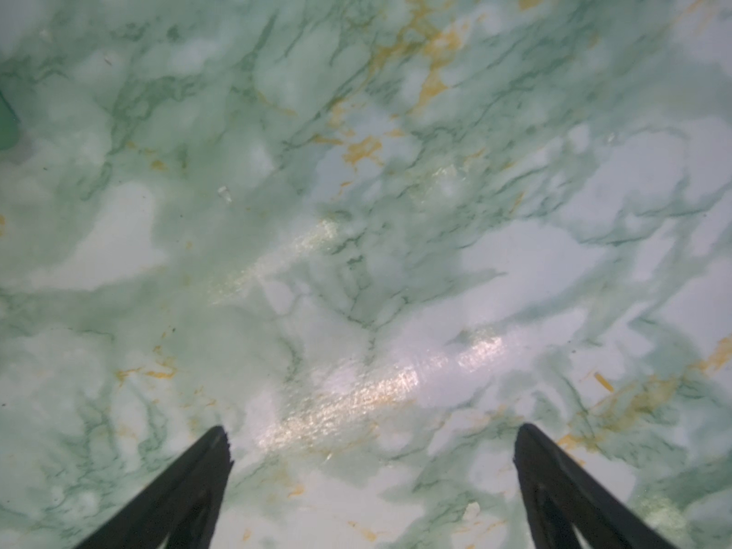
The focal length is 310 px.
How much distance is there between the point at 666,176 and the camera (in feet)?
0.34

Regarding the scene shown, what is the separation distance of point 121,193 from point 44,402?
0.333ft

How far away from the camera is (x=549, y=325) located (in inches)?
4.72

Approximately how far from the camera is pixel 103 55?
0.333 feet

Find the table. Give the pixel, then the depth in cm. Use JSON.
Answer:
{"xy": [335, 238], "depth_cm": 11.5}

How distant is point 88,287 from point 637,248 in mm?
211

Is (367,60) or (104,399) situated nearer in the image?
(367,60)

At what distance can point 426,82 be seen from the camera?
9.9 centimetres

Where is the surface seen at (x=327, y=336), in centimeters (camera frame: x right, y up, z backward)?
(-1.5, -2.3, -12.6)

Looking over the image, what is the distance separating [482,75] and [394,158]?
3.7cm

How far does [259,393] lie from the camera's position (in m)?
0.13

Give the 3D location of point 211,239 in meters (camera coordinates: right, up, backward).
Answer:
(-0.059, 0.013, -0.117)

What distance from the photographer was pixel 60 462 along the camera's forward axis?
0.492 ft

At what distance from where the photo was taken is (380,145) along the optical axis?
10.5cm

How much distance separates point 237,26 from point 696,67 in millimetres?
147

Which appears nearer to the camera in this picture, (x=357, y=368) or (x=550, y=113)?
(x=550, y=113)

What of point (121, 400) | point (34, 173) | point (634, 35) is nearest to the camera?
point (634, 35)

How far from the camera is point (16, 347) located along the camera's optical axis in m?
0.13
